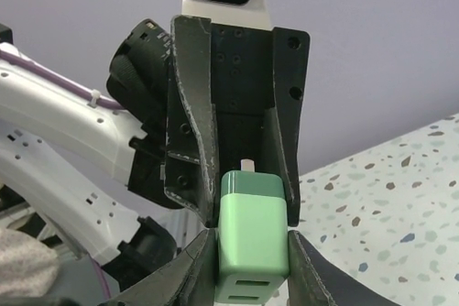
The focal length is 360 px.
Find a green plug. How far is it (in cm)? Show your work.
Pixel: (253, 204)
Edge pixels: (251, 303), (256, 172)
Size in pixels = sqrt((256 - 251)^2 + (303 - 172)^2) = 131 px
Actual size ≈ 5.4 cm
Depth = focal length * actual size / size in pixels = 360 * 5.4 / 131 = 14.8 cm
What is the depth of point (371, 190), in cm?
58.8
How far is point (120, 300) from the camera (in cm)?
7.7
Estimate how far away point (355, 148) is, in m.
0.75
